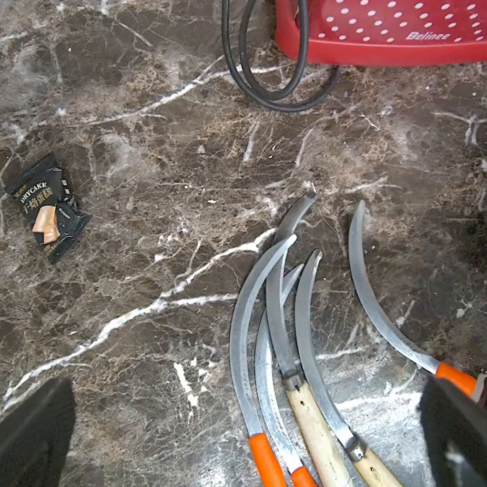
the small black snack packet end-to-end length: 7.6 centimeters.
